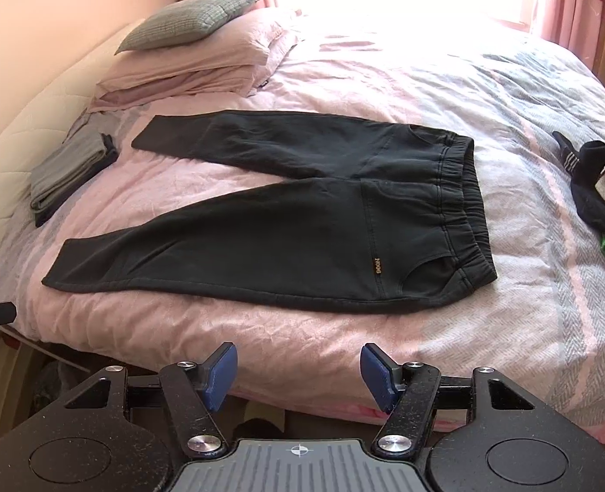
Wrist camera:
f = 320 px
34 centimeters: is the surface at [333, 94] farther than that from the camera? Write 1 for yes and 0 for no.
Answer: 1
